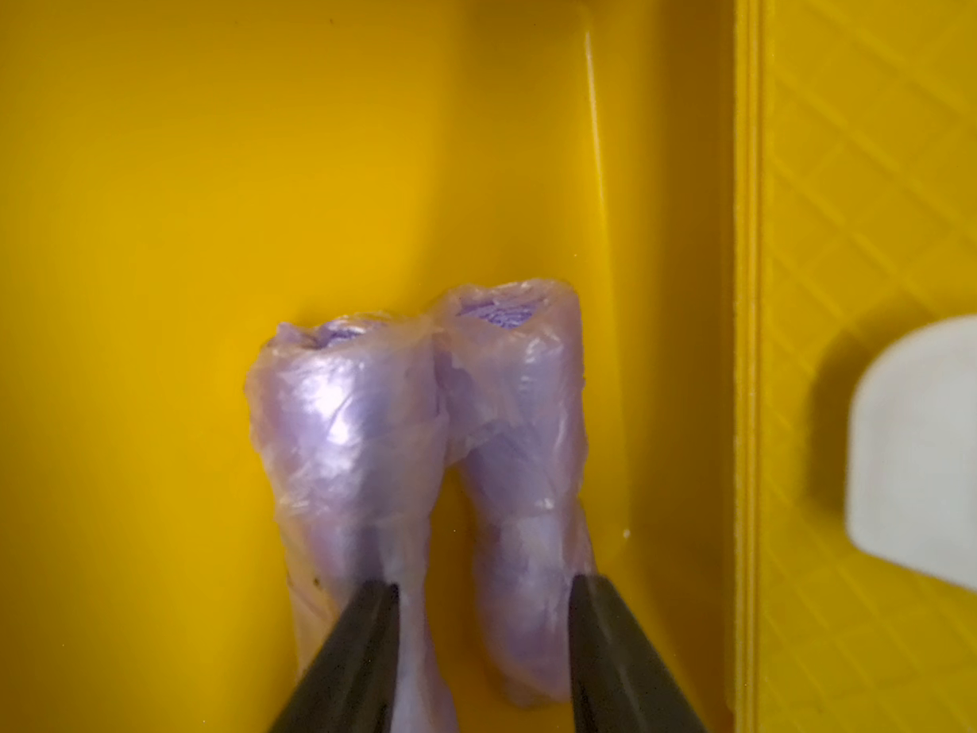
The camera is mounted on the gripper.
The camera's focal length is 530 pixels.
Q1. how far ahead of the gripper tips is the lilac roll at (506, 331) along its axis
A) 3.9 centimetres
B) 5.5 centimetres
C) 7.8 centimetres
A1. A

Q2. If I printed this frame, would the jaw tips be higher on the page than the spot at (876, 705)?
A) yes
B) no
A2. A

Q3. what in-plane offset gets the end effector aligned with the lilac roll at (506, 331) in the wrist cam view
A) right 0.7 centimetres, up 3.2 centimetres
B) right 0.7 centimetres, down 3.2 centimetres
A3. A

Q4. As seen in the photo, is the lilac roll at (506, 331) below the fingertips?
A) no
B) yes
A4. A

